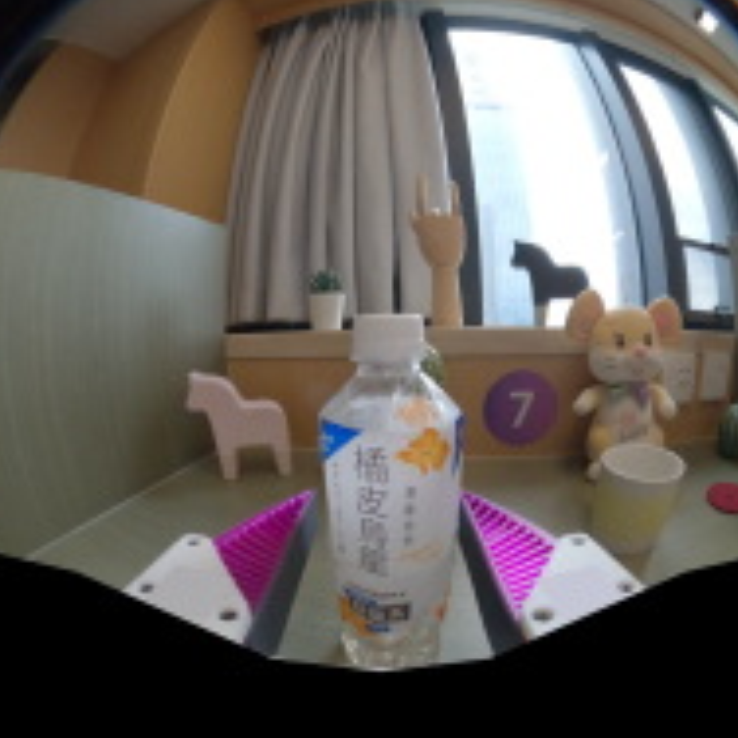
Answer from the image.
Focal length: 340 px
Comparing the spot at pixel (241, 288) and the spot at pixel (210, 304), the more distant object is the spot at pixel (241, 288).
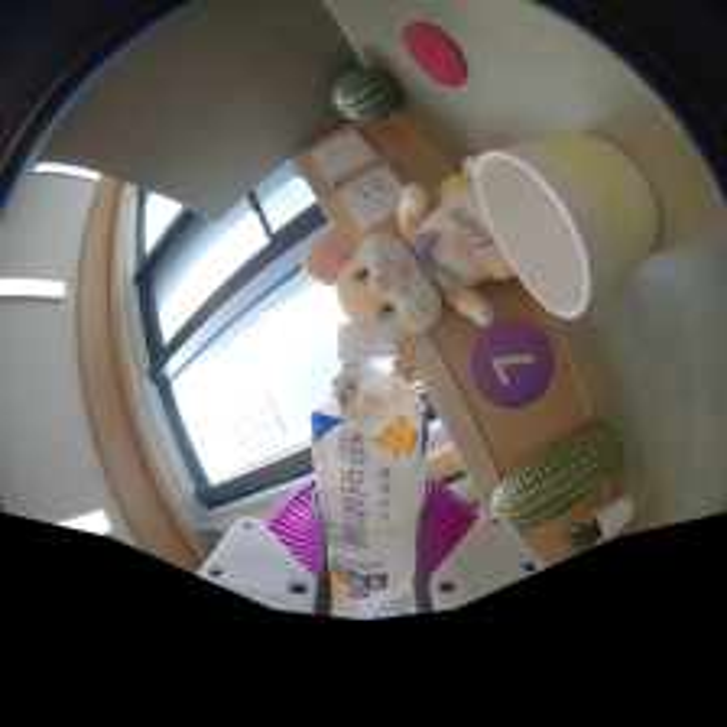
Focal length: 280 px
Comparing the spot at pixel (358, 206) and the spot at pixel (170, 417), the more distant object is the spot at pixel (170, 417).
